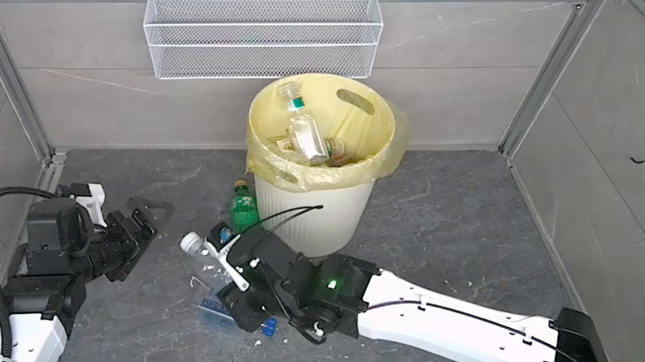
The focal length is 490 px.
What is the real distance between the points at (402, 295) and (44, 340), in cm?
37.5
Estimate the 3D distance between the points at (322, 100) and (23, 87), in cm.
68.5
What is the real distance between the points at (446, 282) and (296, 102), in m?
0.478
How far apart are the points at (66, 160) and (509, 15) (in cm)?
106.5
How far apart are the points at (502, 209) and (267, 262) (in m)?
0.798
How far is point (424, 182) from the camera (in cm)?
116.9
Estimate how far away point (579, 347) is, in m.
0.477
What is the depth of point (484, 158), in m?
1.237
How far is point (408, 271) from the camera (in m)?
1.011
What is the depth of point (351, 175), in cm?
79.0
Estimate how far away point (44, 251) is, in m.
0.581
